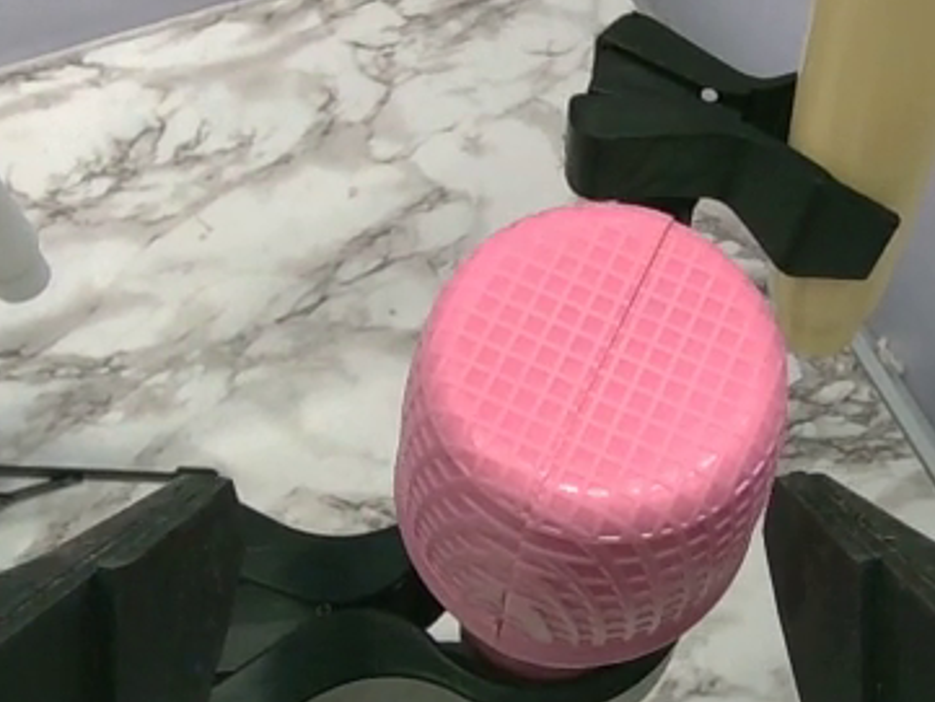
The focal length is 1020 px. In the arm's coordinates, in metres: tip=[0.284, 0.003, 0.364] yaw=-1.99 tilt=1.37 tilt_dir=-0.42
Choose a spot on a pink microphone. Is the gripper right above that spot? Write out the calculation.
Pink microphone: at (597, 400)
Where the gripper would land: (501, 502)
Gap right in the picture ≈ 0.010 m
Gap up in the picture ≈ -0.013 m (measured parallel to the ground, though from here the point appears above the landing spot)
Picture right, in the arm's axes = (cos(yaw), sin(yaw)) = (cos(-1.99), sin(-1.99)) = (-0.407, -0.913)
Picture up, in the arm's axes = (-sin(yaw), cos(yaw)) = (0.913, -0.407)
Move = gap right · picture right + gap up · picture up = 0.010 · (-0.407, -0.913) + (-0.013) · (0.913, -0.407) = (-0.016, -0.004) m
Target = tip + move = (0.284, 0.003) + (-0.016, -0.004) = (0.268, -0.001) m
Length of the move = √((-0.016)² + (-0.004)²) = 0.016 m
Lined up (within 0.02 m)? 0.016 < 0.02, so yes
